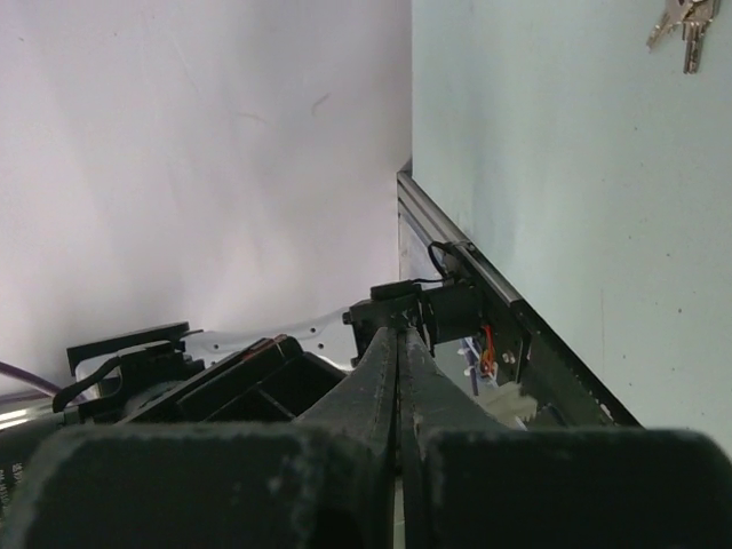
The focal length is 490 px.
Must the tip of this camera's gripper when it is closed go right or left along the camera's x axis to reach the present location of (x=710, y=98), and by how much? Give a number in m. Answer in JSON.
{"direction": "right", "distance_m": 0.164}

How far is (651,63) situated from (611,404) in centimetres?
23.9

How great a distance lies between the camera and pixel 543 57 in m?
0.363

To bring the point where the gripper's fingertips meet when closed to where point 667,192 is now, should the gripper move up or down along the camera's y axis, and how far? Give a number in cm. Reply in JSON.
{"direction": "up", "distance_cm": 6.5}

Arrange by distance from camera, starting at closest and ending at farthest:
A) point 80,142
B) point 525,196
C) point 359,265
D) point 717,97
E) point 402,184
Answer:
point 717,97
point 525,196
point 80,142
point 402,184
point 359,265

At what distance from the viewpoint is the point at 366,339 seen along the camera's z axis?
500mm

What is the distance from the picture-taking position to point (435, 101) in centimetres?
58.8

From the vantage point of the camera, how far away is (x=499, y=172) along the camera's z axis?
467mm

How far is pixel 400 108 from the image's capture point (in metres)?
0.734

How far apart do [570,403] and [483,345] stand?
0.486 ft

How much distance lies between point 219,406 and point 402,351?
10.4 centimetres

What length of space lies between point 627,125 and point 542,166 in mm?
101

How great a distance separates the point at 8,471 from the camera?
0.710 ft

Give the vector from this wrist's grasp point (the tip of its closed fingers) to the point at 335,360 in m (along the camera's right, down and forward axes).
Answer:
(-0.040, 0.070, 0.353)

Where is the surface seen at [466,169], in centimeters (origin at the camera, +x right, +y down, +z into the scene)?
(11.2, -11.6, 54.1)

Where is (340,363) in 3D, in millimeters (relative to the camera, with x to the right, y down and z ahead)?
(-25, 90, 502)

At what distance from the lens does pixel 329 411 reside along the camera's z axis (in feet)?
0.272

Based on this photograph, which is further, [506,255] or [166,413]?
[506,255]

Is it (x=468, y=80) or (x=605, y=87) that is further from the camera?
(x=468, y=80)

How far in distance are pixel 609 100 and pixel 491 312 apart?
263 millimetres

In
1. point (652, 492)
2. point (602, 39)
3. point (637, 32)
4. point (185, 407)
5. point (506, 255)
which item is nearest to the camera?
point (652, 492)

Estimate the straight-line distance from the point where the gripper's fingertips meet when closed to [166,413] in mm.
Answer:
102

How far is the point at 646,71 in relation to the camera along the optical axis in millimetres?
271

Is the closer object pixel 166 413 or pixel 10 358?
pixel 166 413

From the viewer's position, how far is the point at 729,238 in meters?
0.238

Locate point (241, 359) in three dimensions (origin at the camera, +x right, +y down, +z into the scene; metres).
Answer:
(-0.050, 0.034, 0.202)

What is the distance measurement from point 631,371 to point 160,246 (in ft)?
2.162
